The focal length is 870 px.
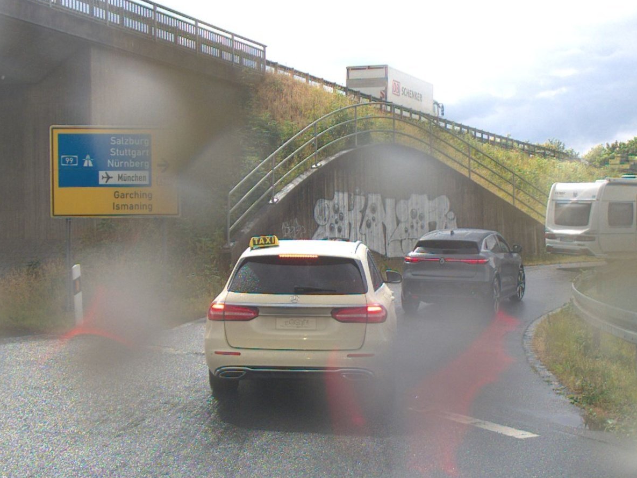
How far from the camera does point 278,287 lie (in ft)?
25.0

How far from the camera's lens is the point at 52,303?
18406mm

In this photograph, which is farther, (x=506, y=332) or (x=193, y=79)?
(x=193, y=79)

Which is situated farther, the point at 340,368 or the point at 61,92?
the point at 61,92

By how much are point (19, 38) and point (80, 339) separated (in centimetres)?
975

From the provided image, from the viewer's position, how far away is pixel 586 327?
39.9ft

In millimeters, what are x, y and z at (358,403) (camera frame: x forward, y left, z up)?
(7535, -344, -1361)

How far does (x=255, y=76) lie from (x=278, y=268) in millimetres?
23231

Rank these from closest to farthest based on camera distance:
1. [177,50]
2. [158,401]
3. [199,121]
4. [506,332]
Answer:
[158,401] < [506,332] < [177,50] < [199,121]

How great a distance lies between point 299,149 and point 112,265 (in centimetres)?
720

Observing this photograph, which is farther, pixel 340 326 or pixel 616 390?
pixel 616 390

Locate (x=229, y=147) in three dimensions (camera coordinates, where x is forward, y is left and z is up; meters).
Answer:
(26.34, 2.69, 2.64)

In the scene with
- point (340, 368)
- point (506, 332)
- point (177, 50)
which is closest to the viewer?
point (340, 368)

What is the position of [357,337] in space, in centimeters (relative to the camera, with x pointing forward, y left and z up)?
(764, -34, -83)

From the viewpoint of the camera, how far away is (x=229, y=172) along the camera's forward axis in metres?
25.0

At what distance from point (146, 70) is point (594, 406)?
65.5 ft

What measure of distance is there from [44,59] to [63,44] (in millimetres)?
670

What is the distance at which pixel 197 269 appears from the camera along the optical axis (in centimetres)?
2108

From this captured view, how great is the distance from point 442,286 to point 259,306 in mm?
8406

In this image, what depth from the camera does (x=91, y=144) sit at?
17953 mm

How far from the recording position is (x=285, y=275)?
771 cm

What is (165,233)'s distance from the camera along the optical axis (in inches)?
892

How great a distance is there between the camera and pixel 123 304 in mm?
16048
